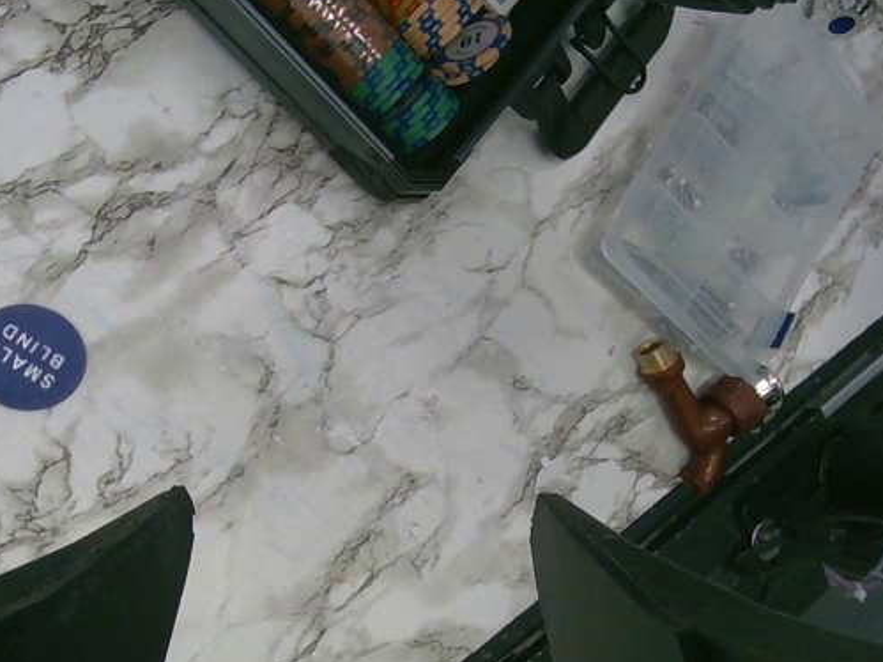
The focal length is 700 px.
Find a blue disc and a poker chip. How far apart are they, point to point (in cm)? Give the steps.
Blue disc: at (25, 349), depth ≈ 30.8 cm
Poker chip: at (478, 45), depth ≈ 33.7 cm
Offset in the image plane ≈ 25.6 cm
Depth offset = 33.7 - 30.8 = 2.9 cm
Distance = sqrt(offset in the image plane^2 + depth offset^2) = sqrt(25.6^2 + 2.9^2) = 25.8 cm
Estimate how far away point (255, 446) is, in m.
0.355
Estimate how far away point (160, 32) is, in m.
0.322
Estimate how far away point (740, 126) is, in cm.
41.6
